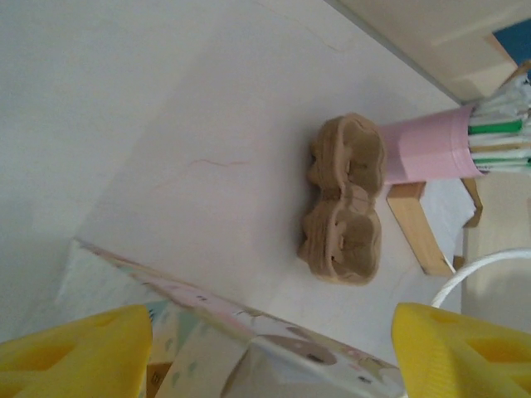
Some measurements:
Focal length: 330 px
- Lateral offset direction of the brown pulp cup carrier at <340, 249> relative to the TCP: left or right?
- right
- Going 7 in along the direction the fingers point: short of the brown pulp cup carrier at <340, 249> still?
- yes
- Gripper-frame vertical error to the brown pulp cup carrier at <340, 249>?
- down: 7.2 in
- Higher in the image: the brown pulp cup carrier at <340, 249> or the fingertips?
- the brown pulp cup carrier at <340, 249>
